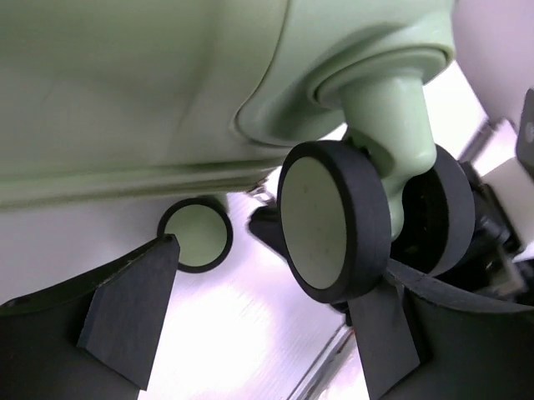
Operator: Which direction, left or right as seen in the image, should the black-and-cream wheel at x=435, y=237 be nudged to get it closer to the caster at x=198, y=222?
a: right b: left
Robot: b
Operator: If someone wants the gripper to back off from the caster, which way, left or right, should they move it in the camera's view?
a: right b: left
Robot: a
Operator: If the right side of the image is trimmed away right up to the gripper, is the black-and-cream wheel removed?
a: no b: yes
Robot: b
